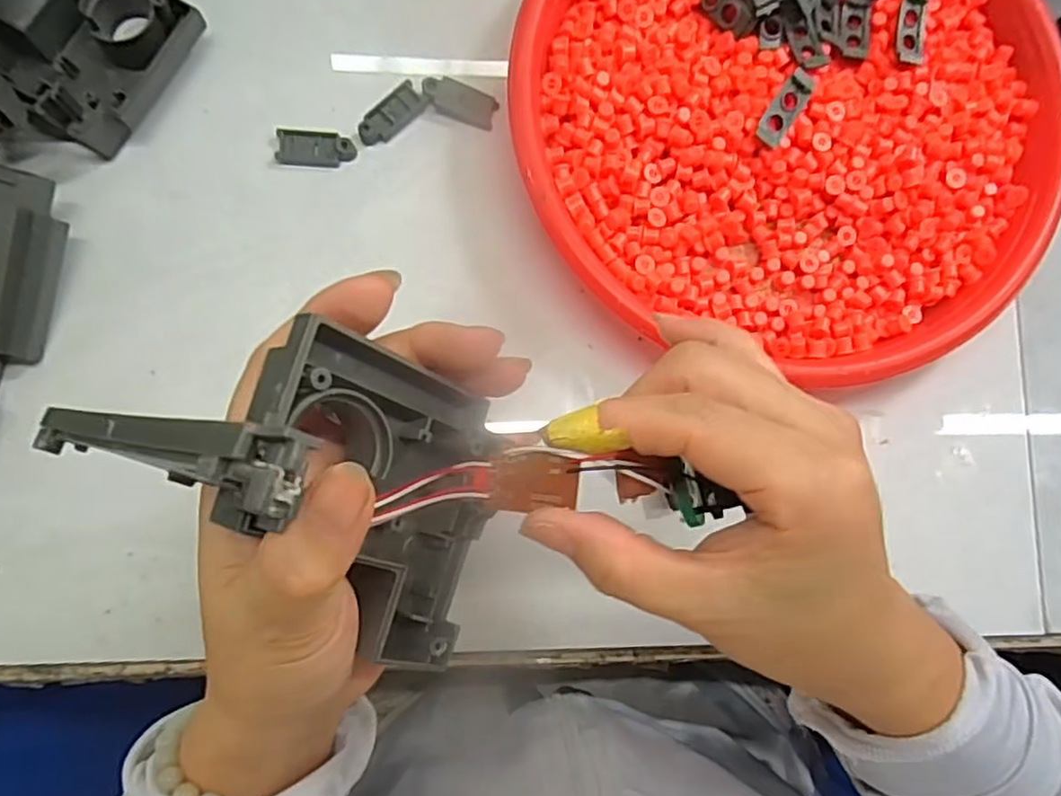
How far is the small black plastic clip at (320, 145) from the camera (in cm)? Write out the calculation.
Edge pixels: (274, 146), (358, 152)
Physical size ~ 3.9 cm
Apparent size = sqrt((358 - 274)**2 + (152 - 146)**2) = 84 px
Focal length ~ 680 px
Distance = focal length * physical size / apparent size = 680 * 3.9 / 84 = 31.6 cm
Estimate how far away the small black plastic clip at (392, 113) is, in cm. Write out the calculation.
Edge pixels: (359, 142), (420, 90)
Physical size ~ 3.7 cm
Apparent size = sqrt((420 - 359)**2 + (142 - 90)**2) = 80 px
Distance = focal length * physical size / apparent size = 680 * 3.7 / 80 = 31.4 cm
